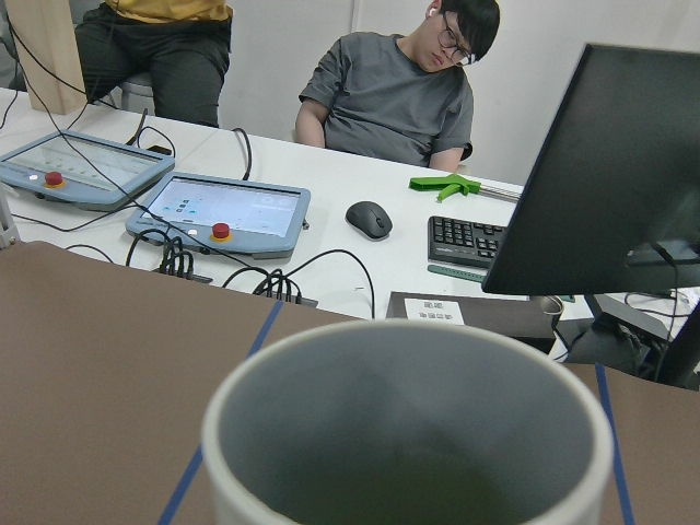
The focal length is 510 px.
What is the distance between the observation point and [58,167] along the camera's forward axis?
100.2cm

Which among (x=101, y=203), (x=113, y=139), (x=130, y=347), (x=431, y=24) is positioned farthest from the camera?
(x=431, y=24)

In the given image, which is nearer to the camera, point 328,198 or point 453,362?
point 453,362

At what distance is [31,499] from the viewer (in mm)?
421

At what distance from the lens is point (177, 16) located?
157.2cm

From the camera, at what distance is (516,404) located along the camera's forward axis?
133 mm

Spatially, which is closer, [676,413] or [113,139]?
[676,413]

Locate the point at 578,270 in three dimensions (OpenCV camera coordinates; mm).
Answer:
(289, 13, 645)

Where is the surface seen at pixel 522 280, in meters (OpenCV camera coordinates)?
(0.218, 0.025, 0.644)

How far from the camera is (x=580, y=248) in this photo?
62.0cm

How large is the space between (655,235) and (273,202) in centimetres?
64.2

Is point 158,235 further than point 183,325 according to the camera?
Yes

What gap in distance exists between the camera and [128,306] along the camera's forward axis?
0.61m

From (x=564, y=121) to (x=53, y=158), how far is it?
98.1cm

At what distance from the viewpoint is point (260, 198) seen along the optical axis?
3.246ft

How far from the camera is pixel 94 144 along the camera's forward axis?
109.3 cm

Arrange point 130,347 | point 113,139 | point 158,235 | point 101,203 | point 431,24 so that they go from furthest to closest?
1. point 431,24
2. point 113,139
3. point 101,203
4. point 158,235
5. point 130,347

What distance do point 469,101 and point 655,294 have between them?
2.776 feet

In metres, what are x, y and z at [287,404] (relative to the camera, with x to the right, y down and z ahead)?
(-0.017, 0.039, 0.137)

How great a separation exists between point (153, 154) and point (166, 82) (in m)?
0.53

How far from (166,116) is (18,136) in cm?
41.3

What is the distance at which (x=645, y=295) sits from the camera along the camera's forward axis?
0.91 metres

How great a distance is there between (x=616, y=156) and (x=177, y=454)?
20.93 inches
